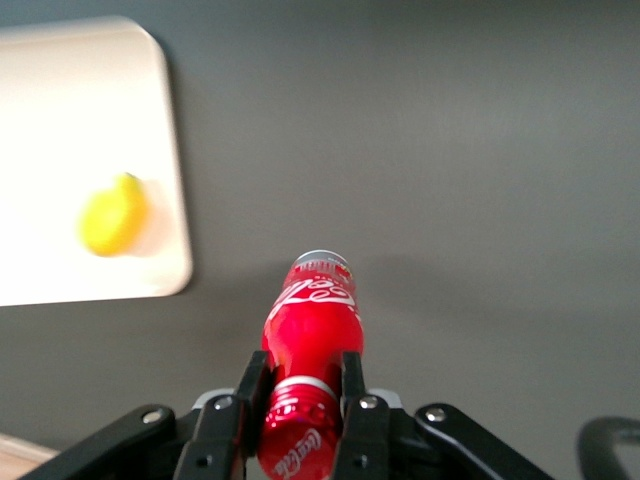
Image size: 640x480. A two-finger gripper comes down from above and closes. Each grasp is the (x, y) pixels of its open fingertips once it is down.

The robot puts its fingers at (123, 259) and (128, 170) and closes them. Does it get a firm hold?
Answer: Yes

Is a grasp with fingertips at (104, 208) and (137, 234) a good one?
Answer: No

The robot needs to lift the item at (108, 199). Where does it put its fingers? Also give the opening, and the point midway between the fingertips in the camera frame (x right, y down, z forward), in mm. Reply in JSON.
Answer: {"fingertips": [[96, 190], [153, 244]], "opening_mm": 76, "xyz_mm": [-196, -23, 376]}

